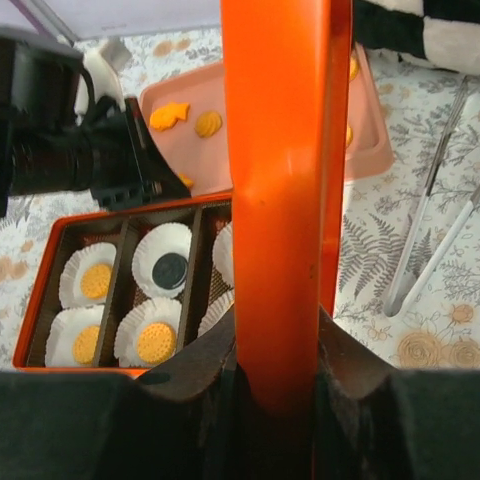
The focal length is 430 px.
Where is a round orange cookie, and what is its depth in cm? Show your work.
Pixel: (155, 342)
Edges: (141, 358), (171, 329)
Size in the image = sqrt((171 - 141)**2 + (358 - 329)**2) = 42 px
Actual size ~ 4.8 cm
Depth = focal length * actual size / size in the image = 430 * 4.8 / 42 = 49.1 cm
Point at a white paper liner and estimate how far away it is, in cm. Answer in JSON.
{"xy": [158, 309], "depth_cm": 51.6}
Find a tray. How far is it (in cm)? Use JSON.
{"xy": [196, 155], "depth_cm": 59.1}
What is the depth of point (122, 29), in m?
0.813
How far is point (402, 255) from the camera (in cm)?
45.7
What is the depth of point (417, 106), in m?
0.532
